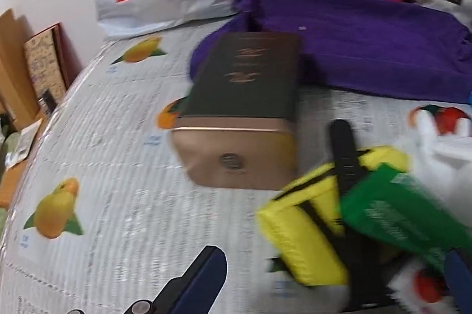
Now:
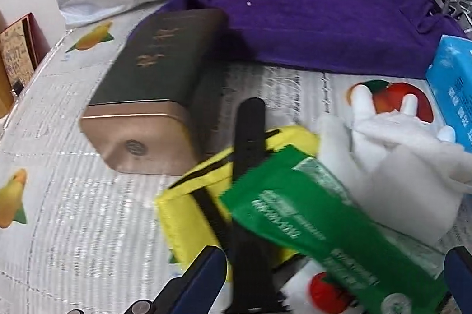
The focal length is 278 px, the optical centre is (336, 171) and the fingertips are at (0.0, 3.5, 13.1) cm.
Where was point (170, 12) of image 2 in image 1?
[235, 32]
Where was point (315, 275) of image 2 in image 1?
[418, 270]
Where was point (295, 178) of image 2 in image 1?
[396, 190]
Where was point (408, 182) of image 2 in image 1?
out of view
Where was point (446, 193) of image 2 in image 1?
out of view
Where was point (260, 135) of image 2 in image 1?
[353, 153]
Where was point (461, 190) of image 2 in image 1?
out of view
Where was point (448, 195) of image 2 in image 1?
out of view
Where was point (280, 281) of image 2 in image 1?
[387, 278]
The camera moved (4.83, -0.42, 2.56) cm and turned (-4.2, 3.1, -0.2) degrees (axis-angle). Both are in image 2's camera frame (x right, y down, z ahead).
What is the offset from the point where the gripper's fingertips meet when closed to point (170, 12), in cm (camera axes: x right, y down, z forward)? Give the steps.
In image 1: (235, 32)
Lens distortion: too large to triangulate
Depth: about 17.1 cm
Right of the camera: about -13.7 cm
Down from the camera: about -13.1 cm
Offset = (right, down, depth) - fingertips = (-13.7, -13.1, 17.1) - (0.0, 3.5, 13.1) = (-13.7, -16.6, 4.0) cm
Is that point where the fingertips would close? no
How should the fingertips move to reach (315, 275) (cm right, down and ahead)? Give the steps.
In image 1: (418, 270)
Lens distortion: too large to triangulate
Depth: about 12.7 cm
Right of the camera: about -1.0 cm
Down from the camera: about 5.0 cm
Offset = (right, down, depth) - fingertips = (-1.0, 5.0, 12.7) - (0.0, 3.5, 13.1) = (-1.0, 1.5, -0.4) cm
Is that point where the fingertips would close? maybe
